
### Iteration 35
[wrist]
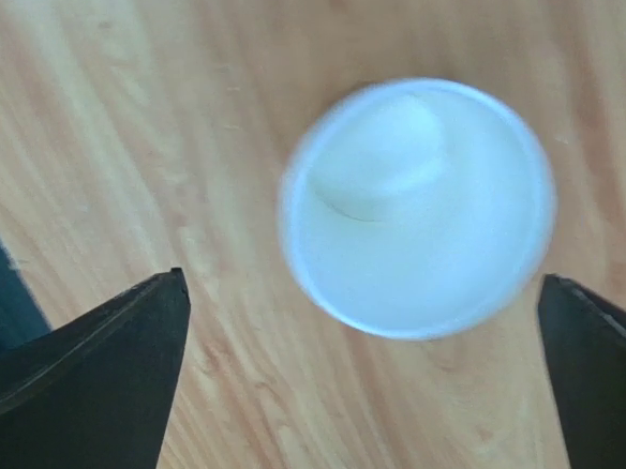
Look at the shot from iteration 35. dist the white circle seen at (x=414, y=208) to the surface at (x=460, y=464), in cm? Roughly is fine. 16
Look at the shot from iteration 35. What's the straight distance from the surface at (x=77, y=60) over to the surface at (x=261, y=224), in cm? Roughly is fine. 10

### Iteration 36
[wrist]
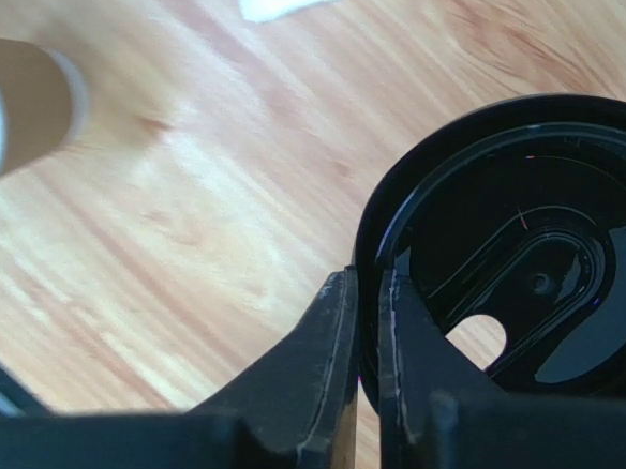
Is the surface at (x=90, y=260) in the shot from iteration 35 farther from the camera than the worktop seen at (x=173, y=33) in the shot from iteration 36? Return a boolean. False

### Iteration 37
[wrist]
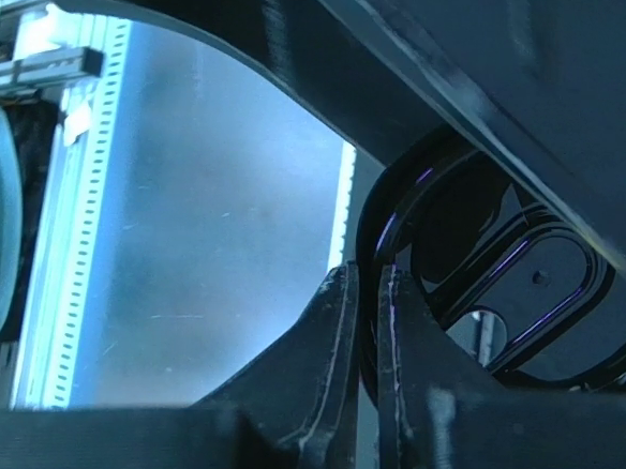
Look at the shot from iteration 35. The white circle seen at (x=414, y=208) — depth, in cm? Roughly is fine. 31
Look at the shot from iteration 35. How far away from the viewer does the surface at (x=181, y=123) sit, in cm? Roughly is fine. 30

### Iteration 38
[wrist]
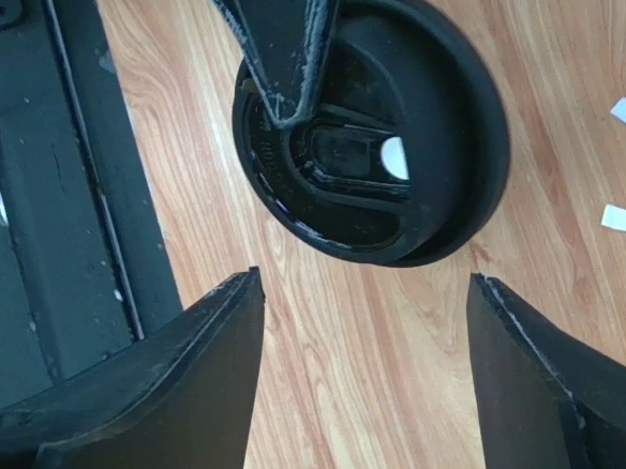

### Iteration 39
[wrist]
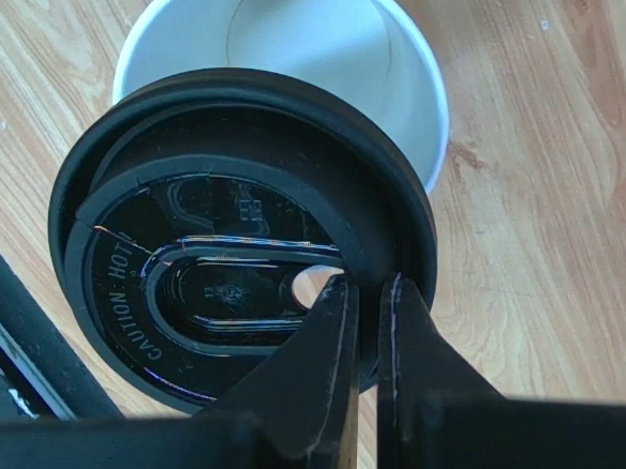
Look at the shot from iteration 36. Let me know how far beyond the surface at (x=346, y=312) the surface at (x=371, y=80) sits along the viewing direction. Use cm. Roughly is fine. 24
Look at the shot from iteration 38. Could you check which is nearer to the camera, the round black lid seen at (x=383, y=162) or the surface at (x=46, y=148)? round black lid seen at (x=383, y=162)
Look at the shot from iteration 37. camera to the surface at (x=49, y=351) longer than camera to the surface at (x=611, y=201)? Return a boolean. True
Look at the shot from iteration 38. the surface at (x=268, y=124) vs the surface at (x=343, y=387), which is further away surface at (x=343, y=387)
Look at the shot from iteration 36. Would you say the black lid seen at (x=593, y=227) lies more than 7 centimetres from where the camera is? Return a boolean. True
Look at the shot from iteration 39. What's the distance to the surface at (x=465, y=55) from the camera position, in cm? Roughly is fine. 26
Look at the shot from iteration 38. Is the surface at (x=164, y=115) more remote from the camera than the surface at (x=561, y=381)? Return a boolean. True
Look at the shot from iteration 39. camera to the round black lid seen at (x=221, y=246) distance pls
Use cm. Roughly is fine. 15
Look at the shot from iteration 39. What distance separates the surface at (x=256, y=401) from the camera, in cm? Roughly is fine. 8
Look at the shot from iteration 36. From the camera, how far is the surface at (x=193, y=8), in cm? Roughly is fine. 38
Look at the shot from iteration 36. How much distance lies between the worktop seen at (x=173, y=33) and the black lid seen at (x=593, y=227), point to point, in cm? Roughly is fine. 29
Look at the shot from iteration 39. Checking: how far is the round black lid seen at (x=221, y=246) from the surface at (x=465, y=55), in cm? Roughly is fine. 16
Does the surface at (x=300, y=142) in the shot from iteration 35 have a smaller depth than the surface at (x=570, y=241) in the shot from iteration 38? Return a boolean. True
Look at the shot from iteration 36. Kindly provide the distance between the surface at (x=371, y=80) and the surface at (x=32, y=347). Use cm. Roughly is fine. 28
